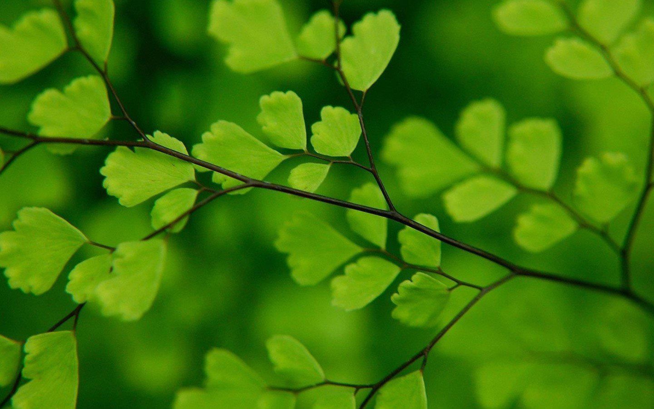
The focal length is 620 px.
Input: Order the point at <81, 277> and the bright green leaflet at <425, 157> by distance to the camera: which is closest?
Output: point at <81, 277>
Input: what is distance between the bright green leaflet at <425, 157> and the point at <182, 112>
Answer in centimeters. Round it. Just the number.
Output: 5
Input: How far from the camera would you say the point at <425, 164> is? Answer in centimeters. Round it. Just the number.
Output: 9
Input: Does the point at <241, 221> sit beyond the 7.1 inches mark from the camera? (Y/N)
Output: N
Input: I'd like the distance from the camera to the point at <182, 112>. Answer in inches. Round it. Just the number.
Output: 4
